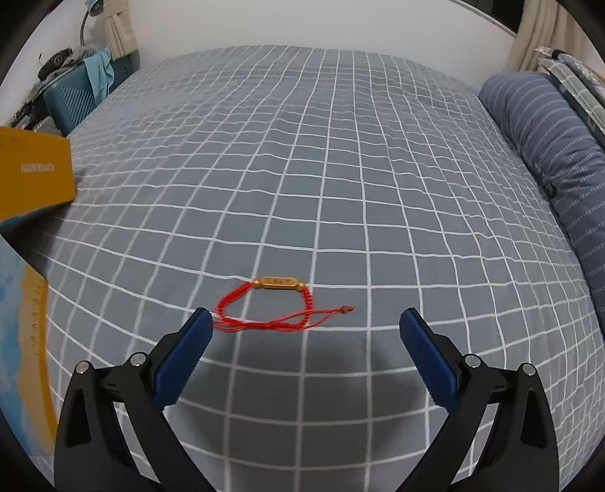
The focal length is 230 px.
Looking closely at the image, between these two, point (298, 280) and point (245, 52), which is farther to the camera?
point (245, 52)

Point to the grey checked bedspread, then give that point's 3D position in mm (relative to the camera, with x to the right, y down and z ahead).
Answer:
(340, 151), at (47, -138, 318)

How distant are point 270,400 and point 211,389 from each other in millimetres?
43

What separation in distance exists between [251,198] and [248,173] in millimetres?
48

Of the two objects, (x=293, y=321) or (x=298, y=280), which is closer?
(x=293, y=321)

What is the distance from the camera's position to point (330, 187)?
267 millimetres

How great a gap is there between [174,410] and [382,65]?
2.931ft

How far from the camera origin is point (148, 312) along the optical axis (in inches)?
6.32

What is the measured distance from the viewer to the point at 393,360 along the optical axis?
0.506 ft

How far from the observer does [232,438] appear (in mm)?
112

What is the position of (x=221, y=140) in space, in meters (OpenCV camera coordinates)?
(-0.136, -0.166, 0.320)

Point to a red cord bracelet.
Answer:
(265, 312)

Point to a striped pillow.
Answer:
(548, 151)

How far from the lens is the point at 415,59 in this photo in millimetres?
605

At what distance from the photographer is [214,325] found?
6.32 inches

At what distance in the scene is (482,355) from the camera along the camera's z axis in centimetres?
15.1

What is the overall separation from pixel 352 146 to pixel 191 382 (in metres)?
0.356

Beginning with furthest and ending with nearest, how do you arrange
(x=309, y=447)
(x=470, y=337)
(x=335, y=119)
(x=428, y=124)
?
(x=428, y=124), (x=335, y=119), (x=470, y=337), (x=309, y=447)

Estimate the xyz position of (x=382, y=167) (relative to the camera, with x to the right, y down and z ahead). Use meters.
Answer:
(0.104, -0.113, 0.307)

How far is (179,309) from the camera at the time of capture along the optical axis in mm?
167
